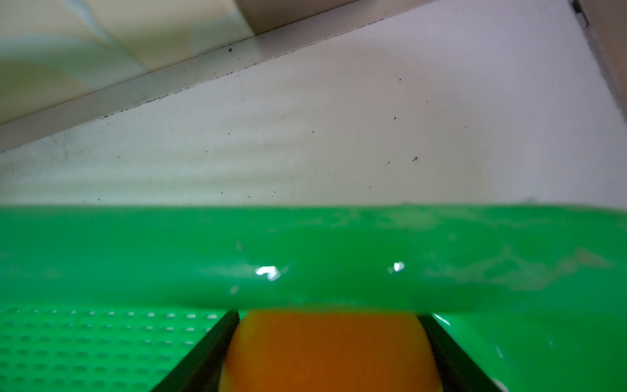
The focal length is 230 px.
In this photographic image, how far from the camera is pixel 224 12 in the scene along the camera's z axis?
0.151 m

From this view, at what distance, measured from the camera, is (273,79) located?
0.525 feet

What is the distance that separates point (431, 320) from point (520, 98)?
0.458 ft

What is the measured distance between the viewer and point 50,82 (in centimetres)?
16.1

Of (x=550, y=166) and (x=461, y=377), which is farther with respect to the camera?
(x=550, y=166)

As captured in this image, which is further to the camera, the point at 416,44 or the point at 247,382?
the point at 416,44

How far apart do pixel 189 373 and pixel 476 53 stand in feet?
0.684

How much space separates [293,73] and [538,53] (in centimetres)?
15.7

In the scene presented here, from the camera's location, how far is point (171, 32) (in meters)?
0.153

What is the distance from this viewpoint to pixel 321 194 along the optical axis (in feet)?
0.455

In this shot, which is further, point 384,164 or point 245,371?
point 384,164

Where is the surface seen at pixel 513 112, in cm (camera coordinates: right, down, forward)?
(12.3, -4.8, 13.6)

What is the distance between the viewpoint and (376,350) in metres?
0.066

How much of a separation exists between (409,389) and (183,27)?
20.9cm

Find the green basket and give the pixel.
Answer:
(309, 257)

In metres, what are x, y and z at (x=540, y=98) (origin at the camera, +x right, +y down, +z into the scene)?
(0.140, -0.056, 0.135)

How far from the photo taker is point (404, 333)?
7.0cm

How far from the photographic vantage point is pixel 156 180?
151 millimetres
